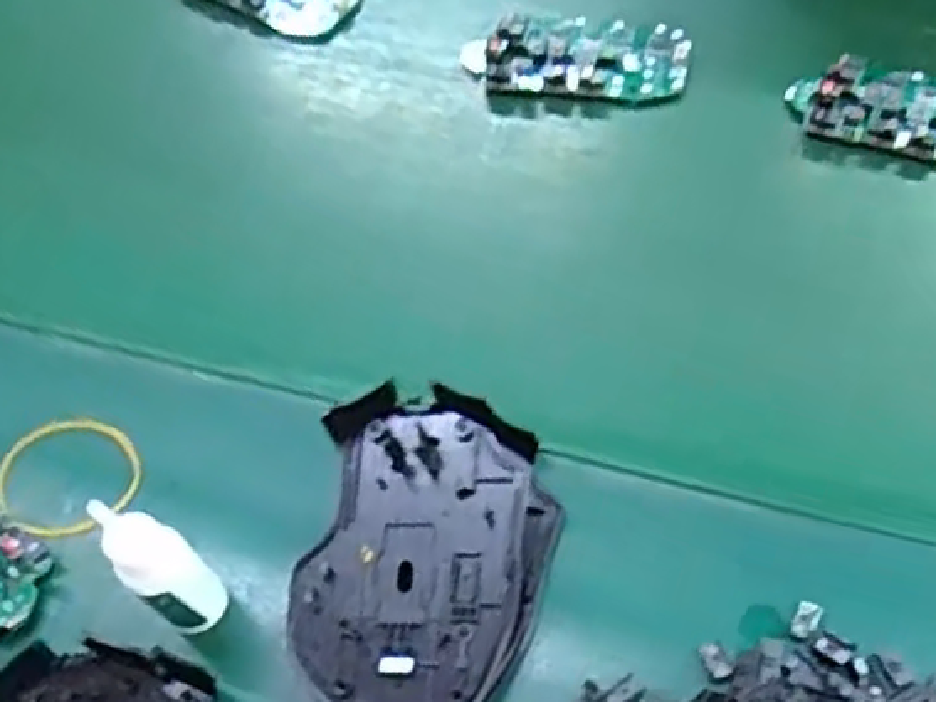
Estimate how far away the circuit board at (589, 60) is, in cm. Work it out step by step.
Edges: (460, 50), (690, 68)
Real size ≈ 10.2 cm
Apparent size = sqrt((690 - 460)^2 + (68 - 50)^2) = 231 px
Focal length ≈ 1120 px
Distance from the camera = focal length * real size / apparent size = 1120 * 10.2 / 231 = 49.5 cm
